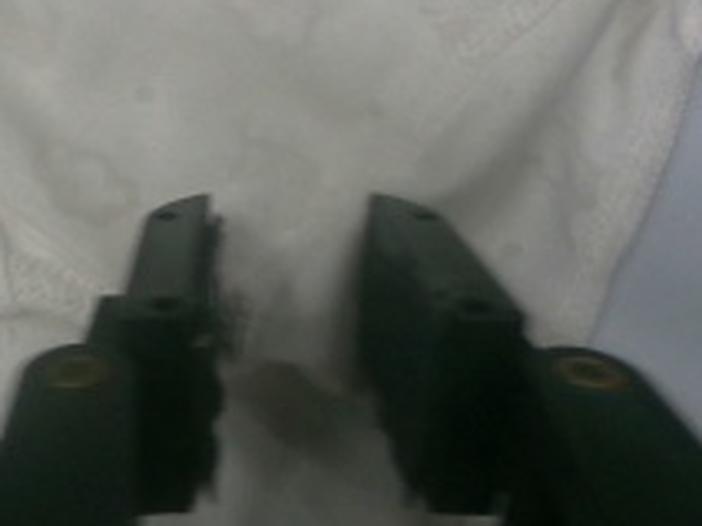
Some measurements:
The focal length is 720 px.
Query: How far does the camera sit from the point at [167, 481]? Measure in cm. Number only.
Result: 8
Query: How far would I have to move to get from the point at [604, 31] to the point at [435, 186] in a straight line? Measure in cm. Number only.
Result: 4
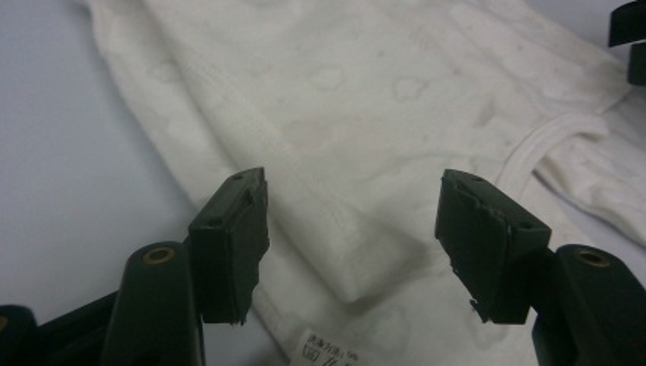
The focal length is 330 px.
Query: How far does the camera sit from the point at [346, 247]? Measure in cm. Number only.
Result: 9
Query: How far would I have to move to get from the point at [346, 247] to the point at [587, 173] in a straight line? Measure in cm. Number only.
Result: 14
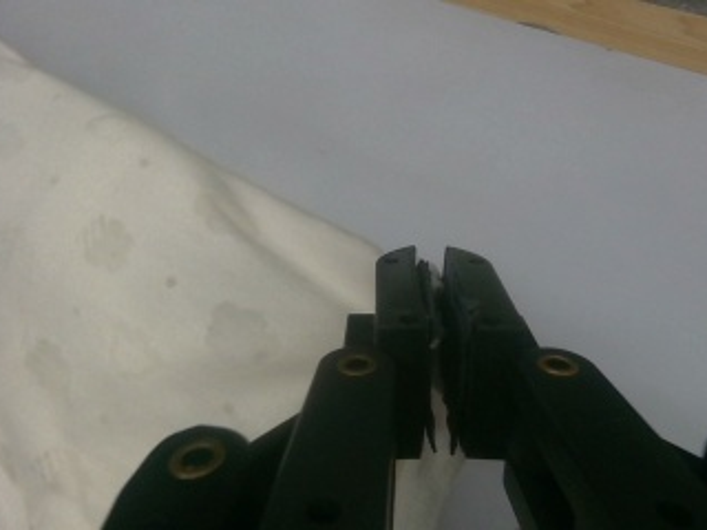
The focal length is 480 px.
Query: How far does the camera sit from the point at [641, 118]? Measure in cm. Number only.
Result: 23
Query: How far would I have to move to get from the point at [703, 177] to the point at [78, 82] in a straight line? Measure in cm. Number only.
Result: 33
